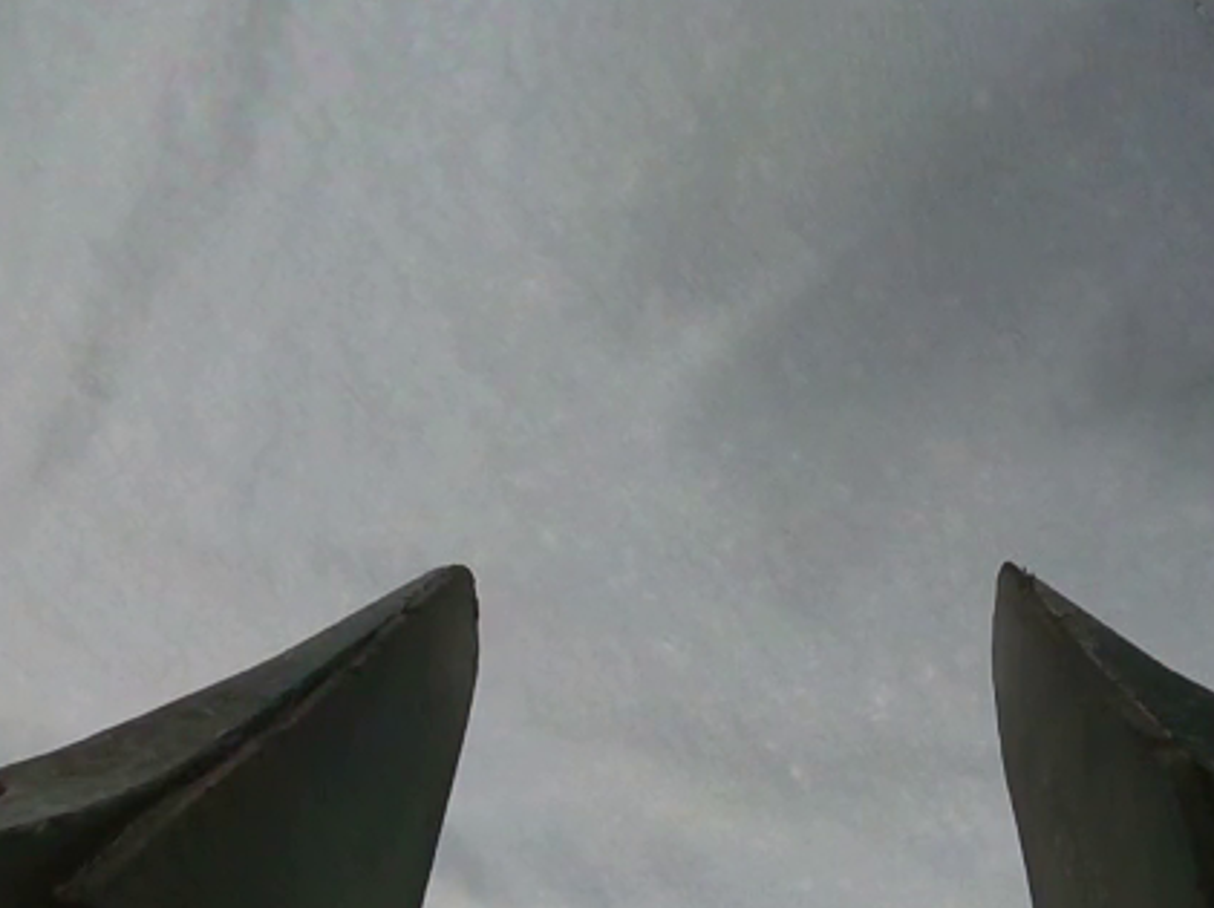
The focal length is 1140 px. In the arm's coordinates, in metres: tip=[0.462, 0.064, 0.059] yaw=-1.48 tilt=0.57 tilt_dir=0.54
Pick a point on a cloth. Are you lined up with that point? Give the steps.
Cloth: pixel (725, 211)
Going straight down, the gripper lands at: (808, 482)
Offset right in the image ~ -0.013 m
Offset up in the image ~ 0.044 m
Image right, in the arm's axes = (cos(yaw), sin(yaw)) = (cos(-1.48), sin(-1.48)) = (0.091, -0.996)
Image up, in the arm's axes = (-sin(yaw), cos(yaw)) = (0.996, 0.091)
Move = offset right * image right + offset up * image up = -0.013 * (0.091, -0.996) + 0.044 * (0.996, 0.091) = (0.043, 0.017) m
Goal = tip + move = (0.462, 0.064) + (0.043, 0.017) = (0.505, 0.081) m
Length of the move = sqrt(0.043**2 + 0.017**2) = 0.046 m
Lined up (within 0.02 m)? 0.046 >= 0.02, so no
